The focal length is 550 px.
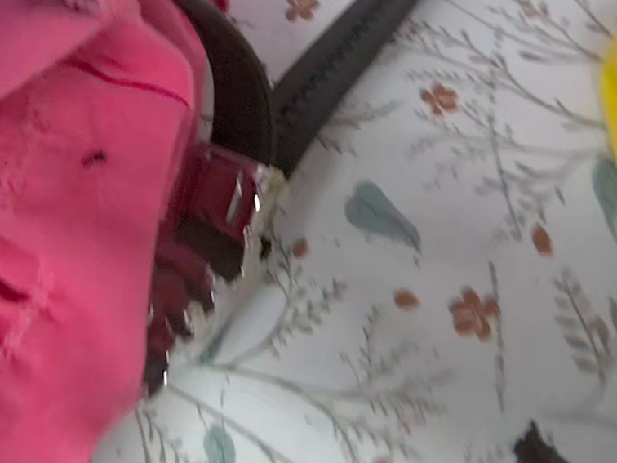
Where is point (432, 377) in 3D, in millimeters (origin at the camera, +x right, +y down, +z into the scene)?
(41, 46, 204)

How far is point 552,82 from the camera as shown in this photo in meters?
0.23

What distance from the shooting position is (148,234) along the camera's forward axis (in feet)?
0.48

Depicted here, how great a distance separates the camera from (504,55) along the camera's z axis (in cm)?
23.8

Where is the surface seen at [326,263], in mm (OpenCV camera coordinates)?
(6, 10, 214)

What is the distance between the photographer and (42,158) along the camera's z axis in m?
0.14

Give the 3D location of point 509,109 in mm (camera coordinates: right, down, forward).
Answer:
(81, -48, 232)

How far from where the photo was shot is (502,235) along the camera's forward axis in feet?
0.71

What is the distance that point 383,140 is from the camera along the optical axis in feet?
0.75

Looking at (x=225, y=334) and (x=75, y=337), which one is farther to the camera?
(x=225, y=334)

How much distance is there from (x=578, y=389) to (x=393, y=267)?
0.07 meters

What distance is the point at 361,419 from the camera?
20.0cm

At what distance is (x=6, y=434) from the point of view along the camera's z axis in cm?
14.1

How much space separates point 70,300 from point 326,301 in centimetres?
9.8

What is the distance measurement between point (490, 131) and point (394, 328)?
8.5 cm

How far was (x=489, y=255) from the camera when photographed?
0.706ft

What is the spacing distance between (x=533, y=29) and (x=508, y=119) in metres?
0.04

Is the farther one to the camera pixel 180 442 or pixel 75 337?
pixel 180 442

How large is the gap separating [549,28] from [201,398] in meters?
0.20

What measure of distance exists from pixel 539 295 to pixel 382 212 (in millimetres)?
61

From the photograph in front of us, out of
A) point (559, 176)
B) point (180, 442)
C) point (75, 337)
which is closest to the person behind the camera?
point (75, 337)

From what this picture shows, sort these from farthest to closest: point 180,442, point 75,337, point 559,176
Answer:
point 559,176 > point 180,442 > point 75,337
